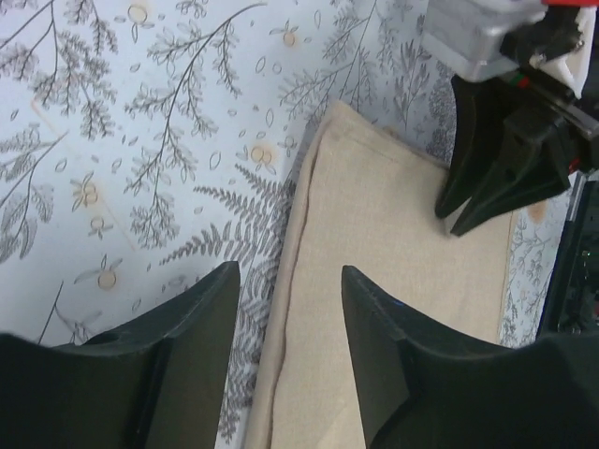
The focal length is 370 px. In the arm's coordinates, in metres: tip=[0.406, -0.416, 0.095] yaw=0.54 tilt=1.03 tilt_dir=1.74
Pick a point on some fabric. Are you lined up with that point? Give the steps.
Fabric: at (367, 192)
Spot straight below the gripper: (227, 264)
Gap right in the image ≈ 0.103 m
Gap up in the image ≈ 0.049 m
Image right, in the arm's axes = (cos(yaw), sin(yaw)) = (cos(0.54), sin(0.54)) = (0.858, 0.514)
Image up, in the arm's axes = (-sin(yaw), cos(yaw)) = (-0.514, 0.858)
Move = gap right × image right + gap up × image up = 0.103 × (0.858, 0.514) + 0.049 × (-0.514, 0.858) = (0.063, 0.095) m
Goal = tip + move = (0.406, -0.416) + (0.063, 0.095) = (0.469, -0.321) m
Length of the move = √(0.063² + 0.095²) = 0.114 m
Lined up (within 0.02 m)? 0.114 ≥ 0.02, so no
